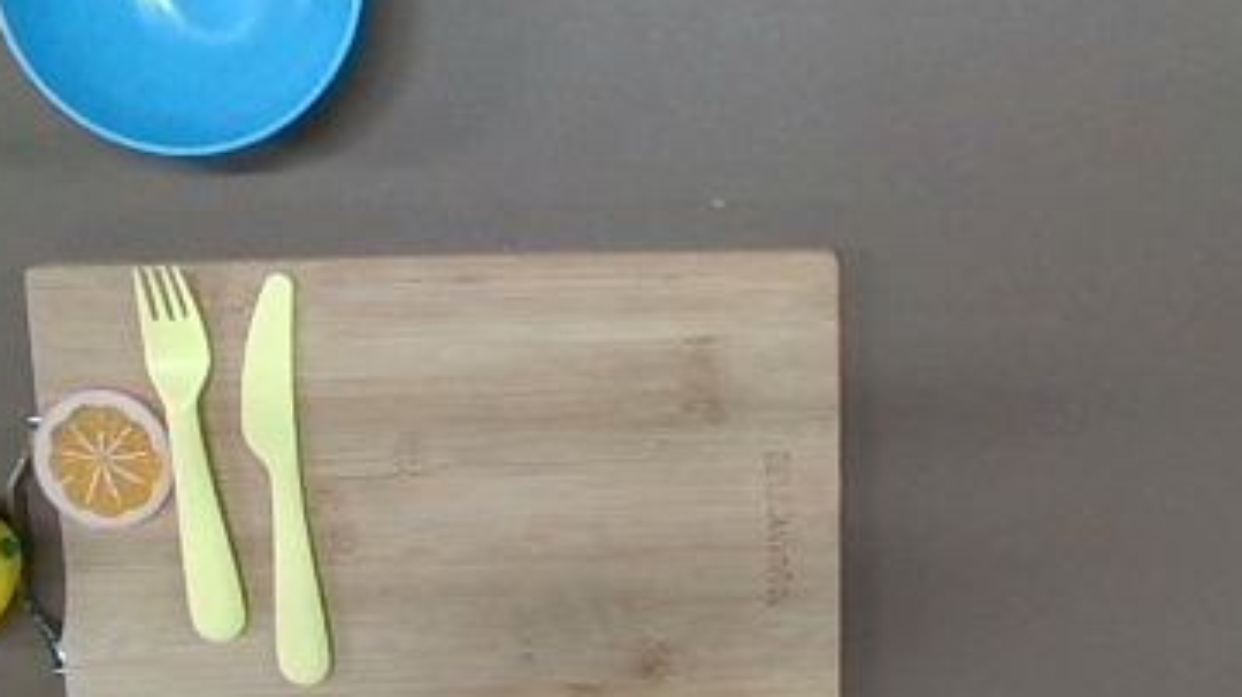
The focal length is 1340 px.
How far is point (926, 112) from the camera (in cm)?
55.8
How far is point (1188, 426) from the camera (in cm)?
58.3
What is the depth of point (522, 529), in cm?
56.2
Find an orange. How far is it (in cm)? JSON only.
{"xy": [98, 443], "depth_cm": 54.6}
